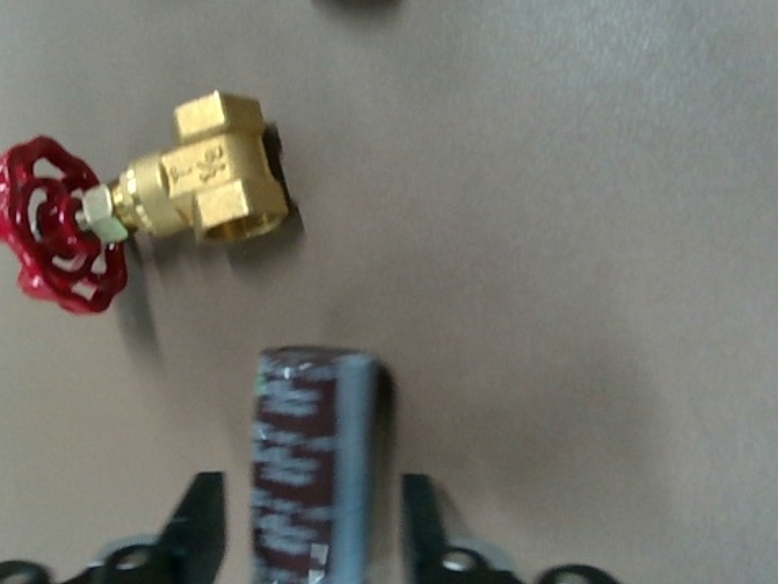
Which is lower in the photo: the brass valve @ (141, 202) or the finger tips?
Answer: the finger tips
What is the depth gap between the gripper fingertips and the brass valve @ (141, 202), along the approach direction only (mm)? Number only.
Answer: 11
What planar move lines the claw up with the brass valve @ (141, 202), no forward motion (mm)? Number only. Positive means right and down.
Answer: (-45, -85)
